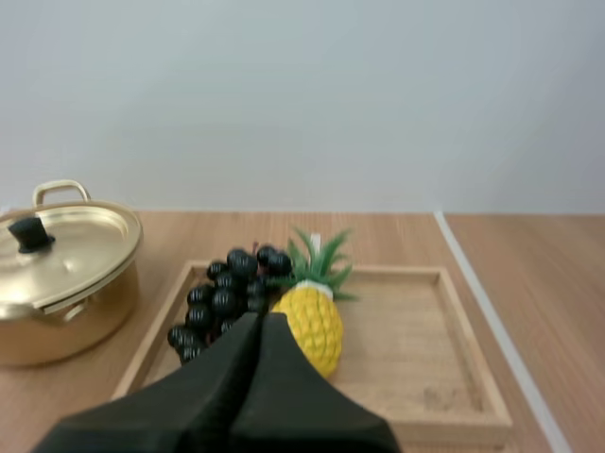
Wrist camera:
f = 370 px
What's the z-distance of the surface at (583, 266) from the camera?
Answer:
393 mm
Is the pineapple located at (314, 320) more distant from the camera than 170 mm? True or false?
Answer:
true
What distance is the surface at (481, 390) from the camera at?
Answer:
253 mm
